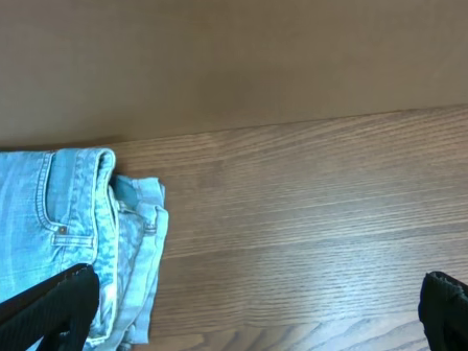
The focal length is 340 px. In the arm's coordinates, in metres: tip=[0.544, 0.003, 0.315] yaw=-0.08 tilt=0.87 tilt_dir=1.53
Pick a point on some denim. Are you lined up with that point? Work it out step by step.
Denim: pixel (38, 213)
Where the gripper would land if lowered straight down: (270, 305)
Offset right in the picture ~ -0.273 m
Offset up in the picture ~ 0.094 m
Picture right, in the arm's axes = (cos(yaw), sin(yaw)) = (cos(-0.08), sin(-0.08)) = (0.997, -0.080)
Picture up, in the arm's axes = (-sin(yaw), cos(yaw)) = (0.080, 0.997)
Move = offset right * picture right + offset up * picture up = -0.273 * (0.997, -0.080) + 0.094 * (0.080, 0.997) = (-0.265, 0.116) m
Goal = tip + move = (0.544, 0.003) + (-0.265, 0.116) = (0.279, 0.119) m
Distance to move = sqrt((-0.265)**2 + 0.116**2) = 0.289 m
Lined up (within 0.02 m)? 0.289 >= 0.02, so no
